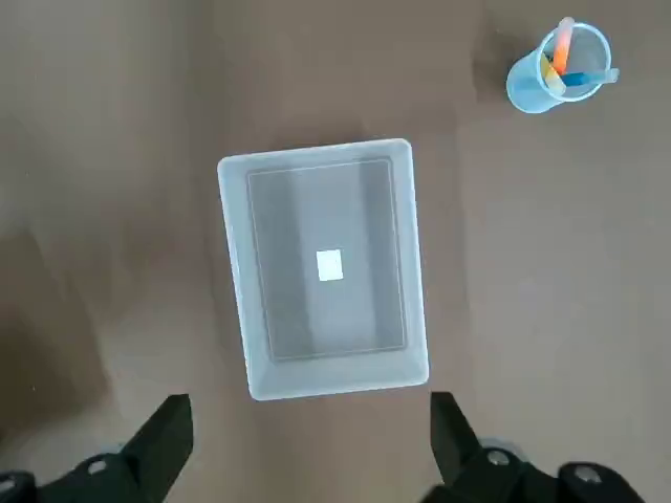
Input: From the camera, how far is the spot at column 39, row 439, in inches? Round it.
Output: Roughly 26 in
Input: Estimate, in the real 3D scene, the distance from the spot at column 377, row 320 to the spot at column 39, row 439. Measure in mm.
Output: Roughly 588 mm
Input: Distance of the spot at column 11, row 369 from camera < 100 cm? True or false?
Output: True
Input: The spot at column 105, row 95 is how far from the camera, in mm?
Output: Roughly 584 mm
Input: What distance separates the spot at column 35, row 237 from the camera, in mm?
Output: Roughly 614 mm
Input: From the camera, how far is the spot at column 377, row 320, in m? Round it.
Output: Roughly 0.63 m
